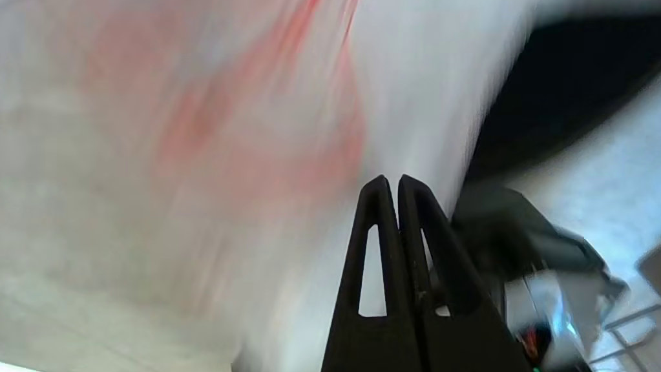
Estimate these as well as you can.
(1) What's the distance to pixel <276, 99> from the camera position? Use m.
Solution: Approximately 0.513 meters.
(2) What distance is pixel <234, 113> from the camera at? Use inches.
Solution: Approximately 20.2 inches.
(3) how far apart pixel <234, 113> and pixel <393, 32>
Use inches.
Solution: Approximately 8.2 inches.
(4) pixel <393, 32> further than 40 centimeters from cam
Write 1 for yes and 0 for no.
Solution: 1
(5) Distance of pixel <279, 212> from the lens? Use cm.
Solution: Approximately 60.8 centimeters.
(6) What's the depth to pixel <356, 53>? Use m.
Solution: Approximately 0.499 meters.
